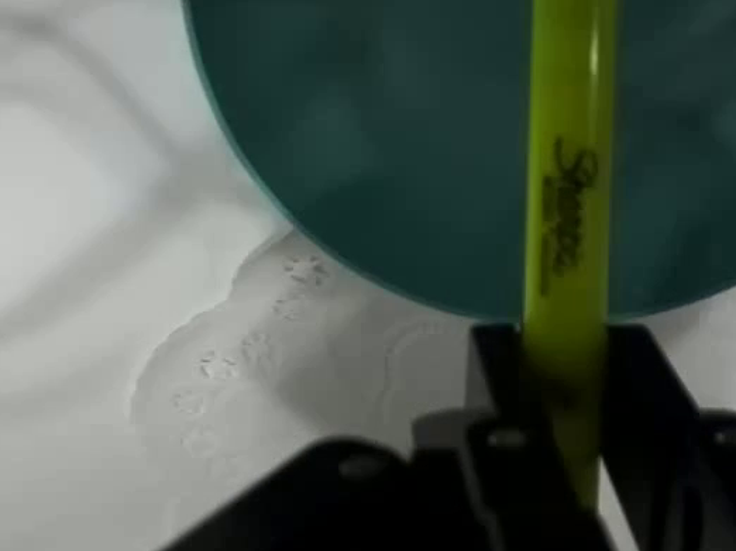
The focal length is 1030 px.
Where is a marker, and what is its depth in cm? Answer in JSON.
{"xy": [577, 66], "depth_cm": 14.7}
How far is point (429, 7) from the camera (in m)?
0.29
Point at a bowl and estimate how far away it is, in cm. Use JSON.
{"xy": [375, 52], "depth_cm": 28.6}
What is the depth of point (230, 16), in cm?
23.4
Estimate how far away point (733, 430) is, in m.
0.13
